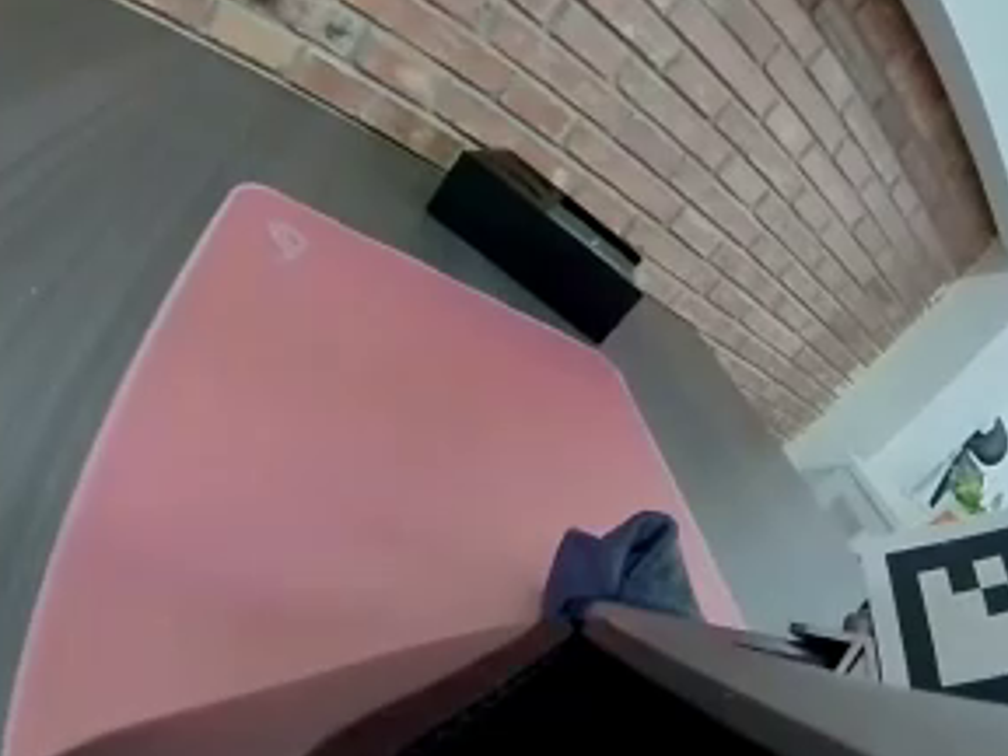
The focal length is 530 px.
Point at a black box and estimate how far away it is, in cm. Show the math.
Position in the image: (530, 225)
Opposite edges: (453, 170), (627, 306)
Size in pixels = sqrt((627 - 453)^2 + (306 - 170)^2) = 221 px
True size: about 24.2 cm
Distance from the camera = focal length * true size / size in pixels = 530 * 24.2 / 221 = 58.0 cm
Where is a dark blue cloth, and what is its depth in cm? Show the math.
Position in the image: (638, 568)
Opposite edges: (549, 568), (682, 564)
Size in pixels = sqrt((682 - 549)^2 + (568 - 564)^2) = 133 px
True size: about 6.0 cm
Distance from the camera = focal length * true size / size in pixels = 530 * 6.0 / 133 = 23.9 cm
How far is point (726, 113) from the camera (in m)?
0.773
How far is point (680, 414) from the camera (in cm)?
61.3
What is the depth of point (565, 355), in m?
0.517
